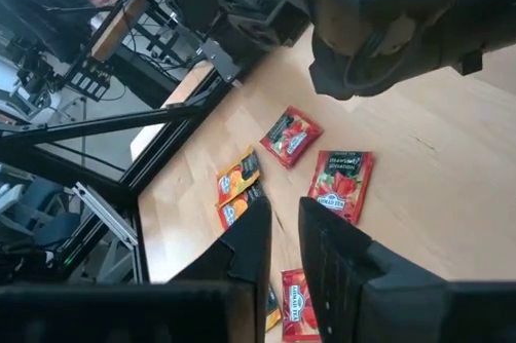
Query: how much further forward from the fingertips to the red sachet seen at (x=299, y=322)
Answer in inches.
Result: 5.5 inches
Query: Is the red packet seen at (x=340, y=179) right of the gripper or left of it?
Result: right
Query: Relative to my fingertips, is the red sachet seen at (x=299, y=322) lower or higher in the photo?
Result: lower
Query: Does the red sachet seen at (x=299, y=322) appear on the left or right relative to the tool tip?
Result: right
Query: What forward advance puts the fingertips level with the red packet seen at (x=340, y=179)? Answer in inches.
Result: 8.7 inches
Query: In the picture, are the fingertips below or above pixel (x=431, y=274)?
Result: above
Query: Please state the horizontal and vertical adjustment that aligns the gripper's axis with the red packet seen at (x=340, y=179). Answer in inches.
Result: 2.9 inches right, 3.5 inches down
